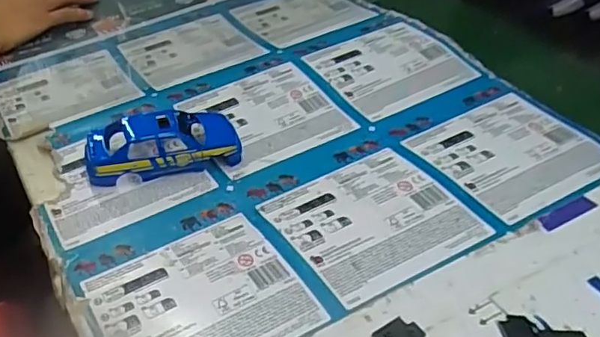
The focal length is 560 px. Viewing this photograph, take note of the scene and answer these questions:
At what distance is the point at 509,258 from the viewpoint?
0.43 meters

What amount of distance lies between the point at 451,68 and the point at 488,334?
0.29 metres

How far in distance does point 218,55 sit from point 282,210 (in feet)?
0.76

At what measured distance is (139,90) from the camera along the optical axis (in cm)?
53.3

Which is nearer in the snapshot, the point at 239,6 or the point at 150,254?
the point at 150,254

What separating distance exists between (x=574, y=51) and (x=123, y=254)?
56.0 cm

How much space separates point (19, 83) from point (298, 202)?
0.32 m

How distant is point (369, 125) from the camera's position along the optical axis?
0.53m

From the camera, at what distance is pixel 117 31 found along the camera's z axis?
62.6 cm

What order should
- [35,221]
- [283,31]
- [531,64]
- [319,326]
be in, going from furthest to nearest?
[531,64], [283,31], [35,221], [319,326]

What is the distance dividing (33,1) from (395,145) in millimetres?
445

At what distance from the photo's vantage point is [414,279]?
16.12 inches

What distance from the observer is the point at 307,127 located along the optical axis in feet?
1.73

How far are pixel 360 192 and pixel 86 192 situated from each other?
0.722 ft

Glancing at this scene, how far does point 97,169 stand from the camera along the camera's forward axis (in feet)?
1.41

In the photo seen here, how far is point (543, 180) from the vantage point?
494 mm

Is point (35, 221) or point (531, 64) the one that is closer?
point (35, 221)

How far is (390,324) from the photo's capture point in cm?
37.9

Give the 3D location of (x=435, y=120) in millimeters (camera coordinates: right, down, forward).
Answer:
(115, -44, 543)

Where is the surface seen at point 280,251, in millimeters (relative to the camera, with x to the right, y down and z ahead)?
(-16, 59, 413)

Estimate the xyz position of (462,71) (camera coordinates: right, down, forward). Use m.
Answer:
(0.150, -0.096, 0.595)

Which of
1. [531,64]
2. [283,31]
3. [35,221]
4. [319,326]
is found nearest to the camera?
[319,326]

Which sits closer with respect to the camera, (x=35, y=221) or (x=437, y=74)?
(x=35, y=221)
